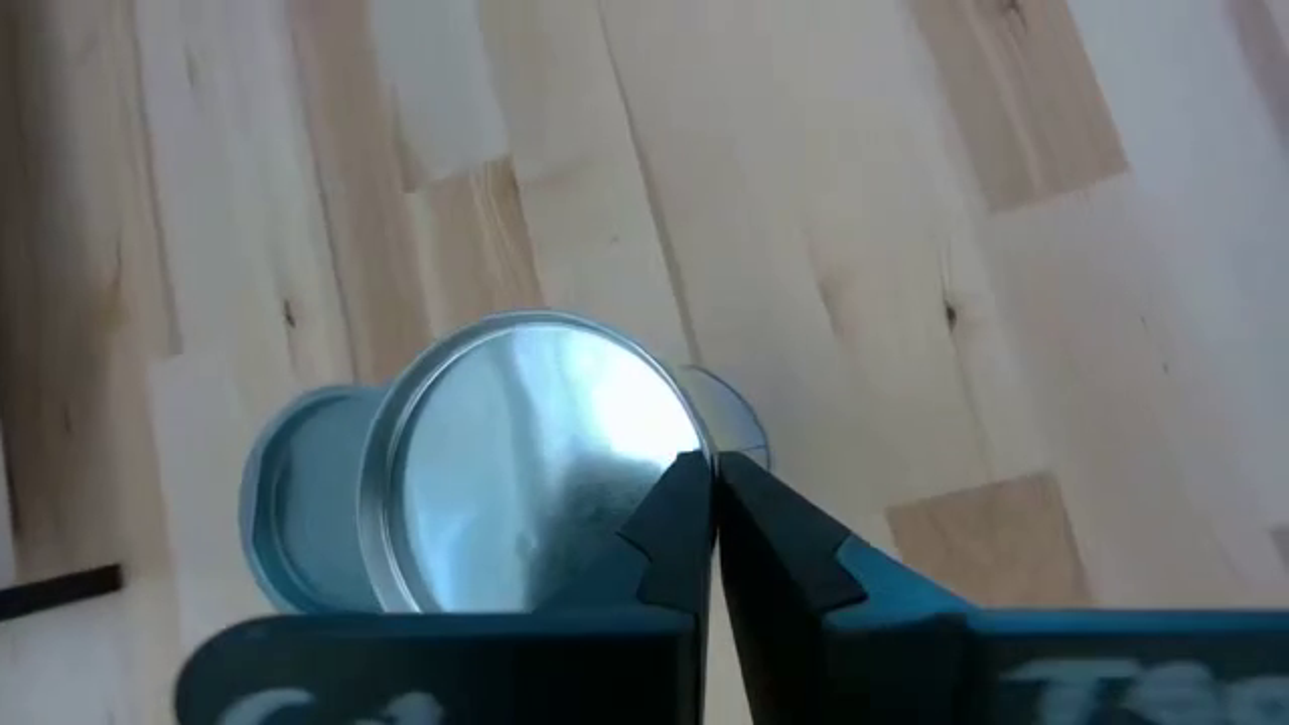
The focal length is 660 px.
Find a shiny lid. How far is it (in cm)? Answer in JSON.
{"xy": [534, 425], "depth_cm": 11.8}
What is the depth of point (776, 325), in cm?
19.6
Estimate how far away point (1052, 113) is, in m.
0.179
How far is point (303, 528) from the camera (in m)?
0.177
